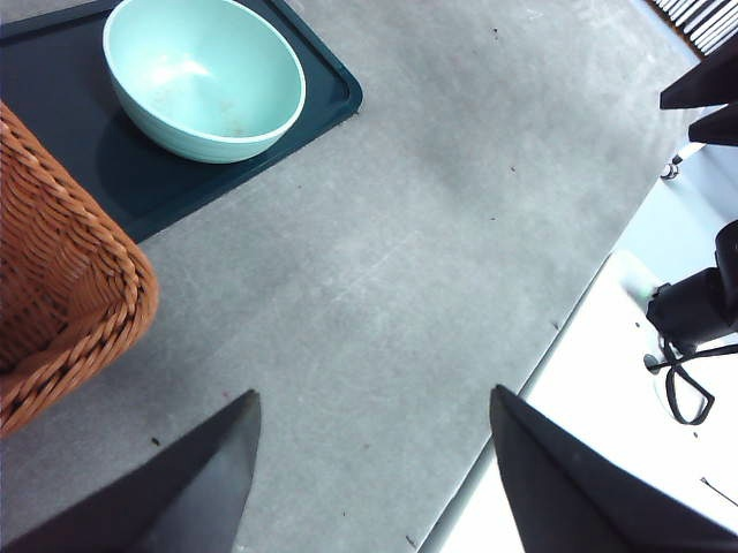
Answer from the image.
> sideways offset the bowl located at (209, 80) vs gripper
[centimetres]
left: 12.4 centimetres
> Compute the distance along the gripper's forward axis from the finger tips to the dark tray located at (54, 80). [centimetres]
25.3 centimetres
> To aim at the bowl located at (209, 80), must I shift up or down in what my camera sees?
up
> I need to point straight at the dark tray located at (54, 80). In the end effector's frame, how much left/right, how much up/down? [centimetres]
left: 20.7 centimetres; up: 7.2 centimetres
